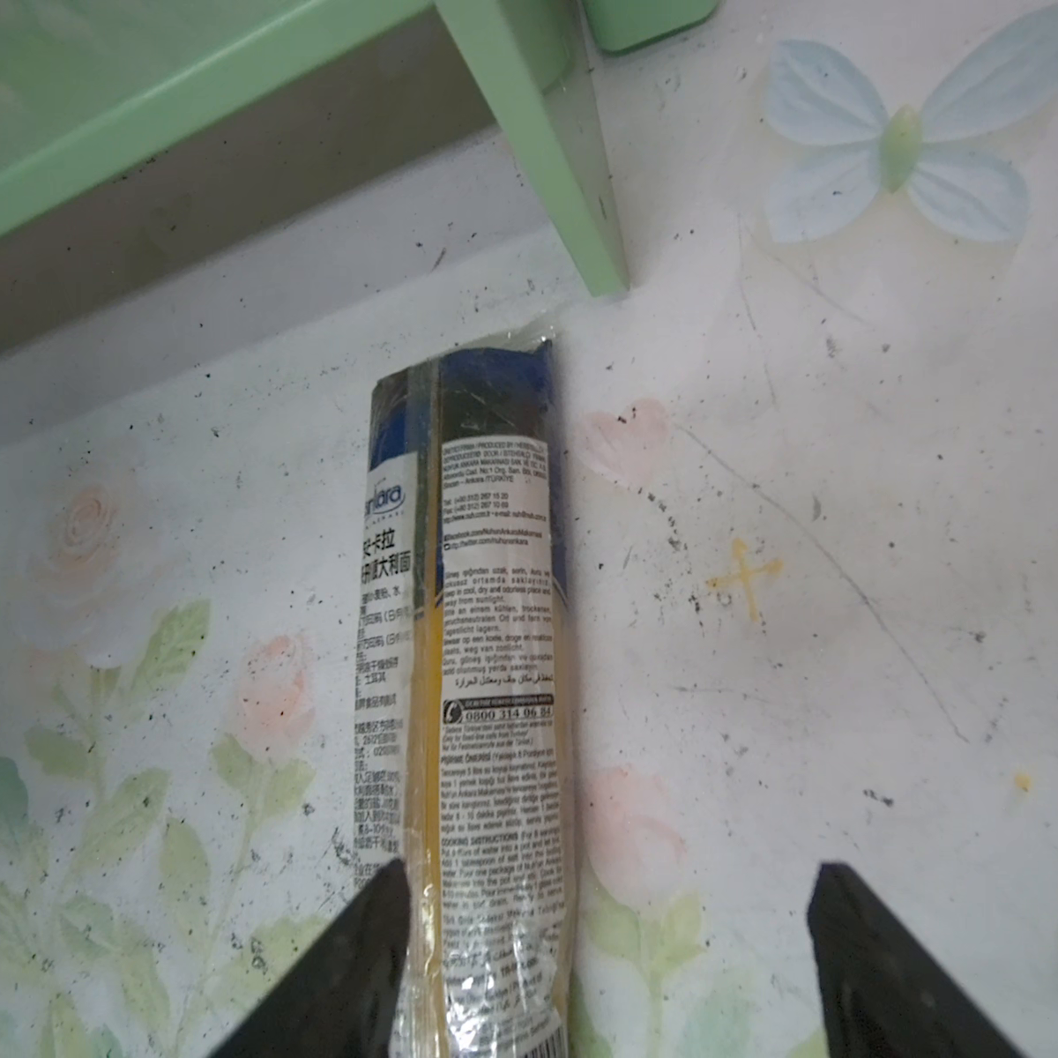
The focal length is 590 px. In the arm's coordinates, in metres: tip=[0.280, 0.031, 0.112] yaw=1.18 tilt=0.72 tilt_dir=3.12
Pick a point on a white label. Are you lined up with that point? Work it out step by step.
White label: pixel (502, 831)
Where the gripper would land if lowered vertically: (712, 787)
Error right in the image ≈ -0.058 m
Error up in the image ≈ -0.010 m
Image right, in the arm's axes = (cos(yaw), sin(yaw)) = (cos(1.18), sin(1.18)) = (0.381, 0.925)
Image up, in the arm's axes = (-sin(yaw), cos(yaw)) = (-0.925, 0.381)
Move = error right × image right + error up × image up = -0.058 × (0.381, 0.925) + (-0.010) × (-0.925, 0.381) = (-0.013, -0.057) m
Target = tip + move = (0.280, 0.031) + (-0.013, -0.057) = (0.267, -0.026) m
Length of the move = √((-0.013)² + (-0.057)²) = 0.058 m
Lined up (within 0.02 m)? 0.058 ≥ 0.02, so no
